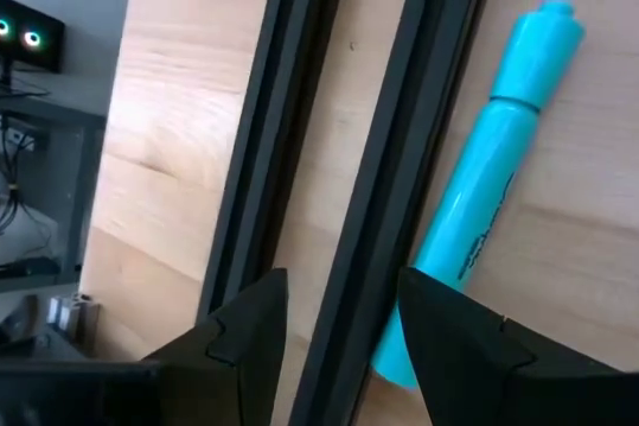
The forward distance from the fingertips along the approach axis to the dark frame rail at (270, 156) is 5.2 cm.
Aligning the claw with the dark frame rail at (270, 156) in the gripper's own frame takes 2.0 cm left and 2.7 cm up.
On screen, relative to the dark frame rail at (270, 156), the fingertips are lower.
